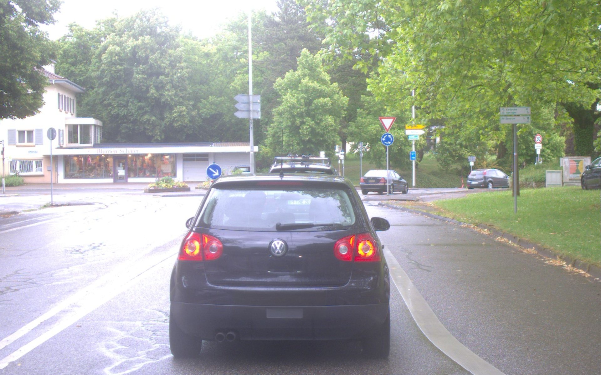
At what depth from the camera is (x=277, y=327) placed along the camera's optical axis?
7646 millimetres

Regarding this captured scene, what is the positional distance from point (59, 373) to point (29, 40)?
3047 cm

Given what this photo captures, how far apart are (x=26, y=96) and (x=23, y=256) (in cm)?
2188

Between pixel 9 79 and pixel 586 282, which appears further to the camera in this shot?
pixel 9 79

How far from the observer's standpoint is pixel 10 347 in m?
9.11

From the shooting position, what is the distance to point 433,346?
30.6ft

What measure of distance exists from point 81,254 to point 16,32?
1977cm

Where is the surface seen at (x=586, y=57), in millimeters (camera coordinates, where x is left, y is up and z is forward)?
(-9450, 4136, 35196)

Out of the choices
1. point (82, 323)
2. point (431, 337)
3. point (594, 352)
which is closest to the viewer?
point (594, 352)

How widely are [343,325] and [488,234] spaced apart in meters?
18.6

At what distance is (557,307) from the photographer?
12293 millimetres

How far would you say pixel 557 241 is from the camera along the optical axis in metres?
20.7

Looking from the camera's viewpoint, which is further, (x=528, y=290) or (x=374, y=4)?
(x=374, y=4)

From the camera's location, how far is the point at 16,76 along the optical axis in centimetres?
4089

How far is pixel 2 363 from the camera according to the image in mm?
8412

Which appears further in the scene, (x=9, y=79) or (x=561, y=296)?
(x=9, y=79)

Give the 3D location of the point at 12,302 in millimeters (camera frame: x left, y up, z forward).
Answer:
(3239, -1338, 12160)

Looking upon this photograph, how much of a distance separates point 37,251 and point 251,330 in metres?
13.2

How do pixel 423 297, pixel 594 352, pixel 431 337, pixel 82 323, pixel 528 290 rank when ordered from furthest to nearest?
pixel 528 290 > pixel 423 297 > pixel 82 323 > pixel 431 337 > pixel 594 352

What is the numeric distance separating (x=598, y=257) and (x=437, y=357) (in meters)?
8.73

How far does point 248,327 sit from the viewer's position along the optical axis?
776cm

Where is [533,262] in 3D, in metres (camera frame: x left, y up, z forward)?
(-3.97, -1.32, 18.14)

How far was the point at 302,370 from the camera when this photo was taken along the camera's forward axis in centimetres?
795
